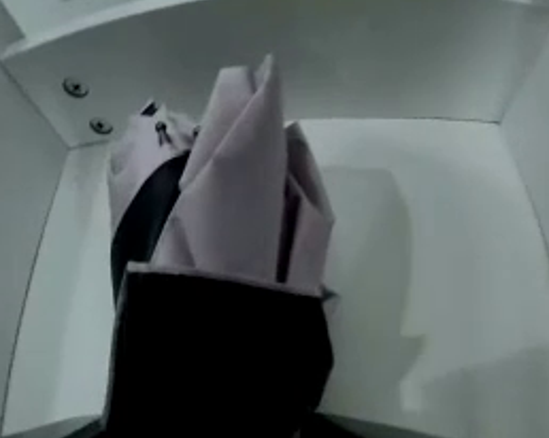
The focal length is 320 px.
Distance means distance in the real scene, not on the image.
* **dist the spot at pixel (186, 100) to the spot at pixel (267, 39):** 57mm
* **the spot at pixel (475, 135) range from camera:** 184mm
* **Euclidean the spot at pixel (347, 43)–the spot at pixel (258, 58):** 45mm
